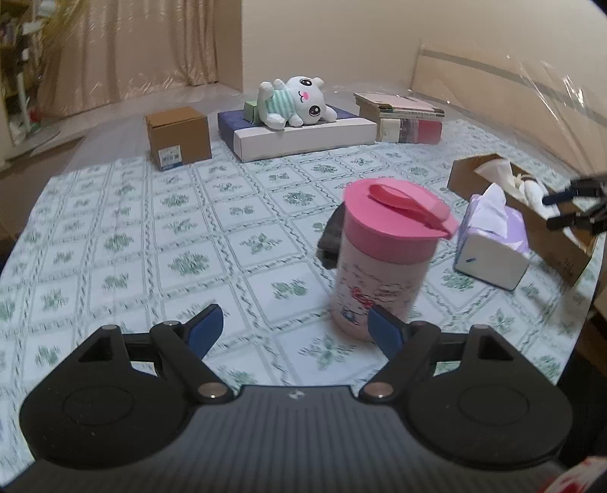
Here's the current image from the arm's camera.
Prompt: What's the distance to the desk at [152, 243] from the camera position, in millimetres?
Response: Roughly 368 mm.

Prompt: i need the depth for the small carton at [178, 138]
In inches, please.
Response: Approximately 21.3 in.

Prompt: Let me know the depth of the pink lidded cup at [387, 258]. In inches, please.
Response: 8.1 in.

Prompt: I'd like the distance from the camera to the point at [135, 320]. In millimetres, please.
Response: 265 mm or so.

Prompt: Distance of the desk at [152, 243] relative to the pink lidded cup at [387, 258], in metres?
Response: Approximately 0.318 m.

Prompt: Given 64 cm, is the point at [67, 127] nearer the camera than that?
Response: No

